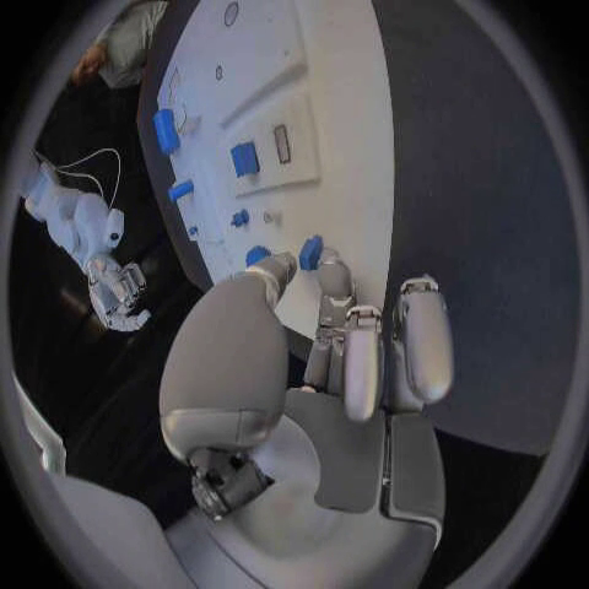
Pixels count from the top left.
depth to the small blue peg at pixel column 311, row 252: 14 cm
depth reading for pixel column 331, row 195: 12 cm
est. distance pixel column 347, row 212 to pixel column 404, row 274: 6 cm
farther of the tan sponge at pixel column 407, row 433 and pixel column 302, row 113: No tan sponge in this image
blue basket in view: No
